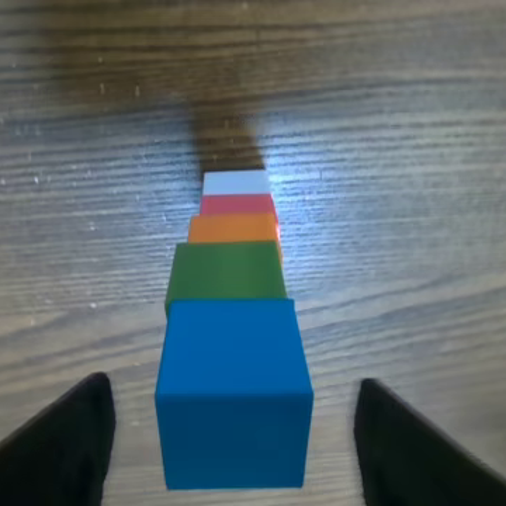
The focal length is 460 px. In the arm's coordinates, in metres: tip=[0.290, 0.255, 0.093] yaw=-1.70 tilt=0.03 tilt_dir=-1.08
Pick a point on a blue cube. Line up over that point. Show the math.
Blue cube: pixel (235, 394)
Spot straight below the gripper: (232, 399)
Offset right in the image ≈ 0.001 m
Offset up in the image ≈ 0.018 m
Image right, in the arm's axes = (cos(yaw), sin(yaw)) = (cos(-1.70), sin(-1.70)) = (-0.129, -0.992)
Image up, in the arm's axes = (-sin(yaw), cos(yaw)) = (0.992, -0.129)
Move = offset right × image right + offset up × image up = 0.001 × (-0.129, -0.992) + 0.018 × (0.992, -0.129) = (0.018, -0.003) m
Goal = tip + move = (0.290, 0.255) + (0.018, -0.003) = (0.308, 0.252) m
Length of the move = √(0.018² + (-0.003)²) = 0.018 m
Lined up before the move (within 0.02 m)? 0.018 < 0.02, so yes
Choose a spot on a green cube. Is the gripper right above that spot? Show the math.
Green cube: pixel (222, 269)
Spot straight below the gripper: (232, 399)
Offset right in the image ≈ -0.002 m
Offset up in the image ≈ 0.021 m
Image right, in the arm's axes = (cos(yaw), sin(yaw)) = (cos(-1.70), sin(-1.70)) = (-0.129, -0.992)
Image up, in the arm's axes = (-sin(yaw), cos(yaw)) = (0.992, -0.129)
Move = offset right × image right + offset up × image up = -0.002 × (-0.129, -0.992) + 0.021 × (0.992, -0.129) = (0.021, -0.001) m
Goal = tip + move = (0.290, 0.255) + (0.021, -0.001) = (0.311, 0.254) m
Length of the move = √(0.021² + (-0.001)²) = 0.021 m
Lined up (within 0.02 m)? 0.021 ≥ 0.02, so no
